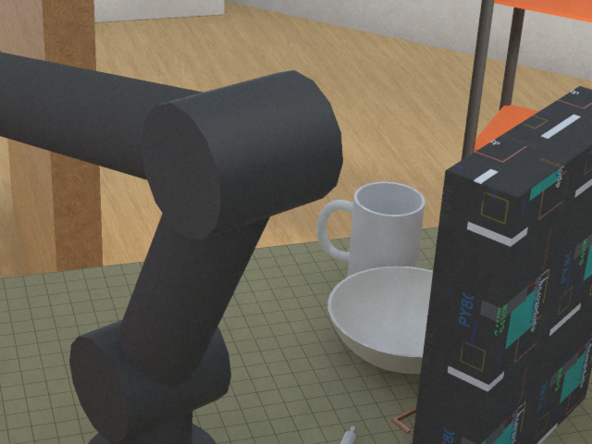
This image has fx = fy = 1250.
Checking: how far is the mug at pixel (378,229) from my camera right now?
It's 1.20 m away.

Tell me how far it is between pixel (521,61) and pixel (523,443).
I get 2.90 m.

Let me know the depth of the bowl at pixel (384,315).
1.21 m or so.

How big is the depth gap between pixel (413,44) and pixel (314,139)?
3.18 m more distance.

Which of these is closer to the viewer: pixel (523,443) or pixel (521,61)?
Should be pixel (523,443).

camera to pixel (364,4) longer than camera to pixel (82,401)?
Yes

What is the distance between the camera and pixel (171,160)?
Somewhere near 0.73 m.

